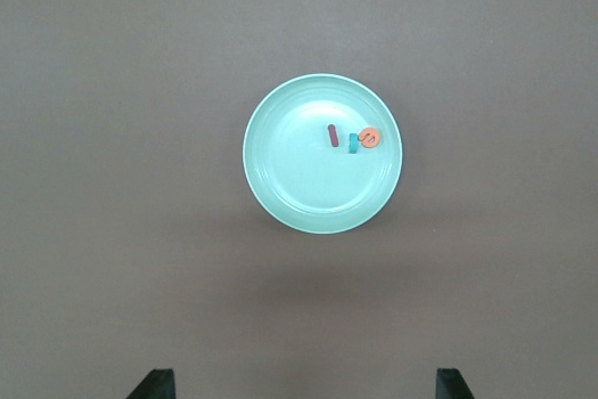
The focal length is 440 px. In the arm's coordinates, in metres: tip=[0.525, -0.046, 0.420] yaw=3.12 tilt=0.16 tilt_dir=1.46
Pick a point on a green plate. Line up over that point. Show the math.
Green plate: at (320, 188)
Where the gripper would land: (331, 179)
Offset right in the picture ≈ -0.014 m
Offset up in the picture ≈ -0.010 m
Picture right, in the arm's axes = (cos(yaw), sin(yaw)) = (cos(3.12), sin(3.12)) = (-1.000, 0.022)
Picture up, in the arm's axes = (-sin(yaw), cos(yaw)) = (-0.022, -1.000)
Move = offset right × picture right + offset up × picture up = -0.014 × (-1.000, 0.022) + (-0.010) × (-0.022, -1.000) = (0.014, 0.010) m
Goal = tip + move = (0.525, -0.046) + (0.014, 0.010) = (0.539, -0.036) m
Distance to move = √(0.014² + 0.010²) = 0.017 m
Lined up already (within 0.02 m)? 0.017 < 0.02, so yes
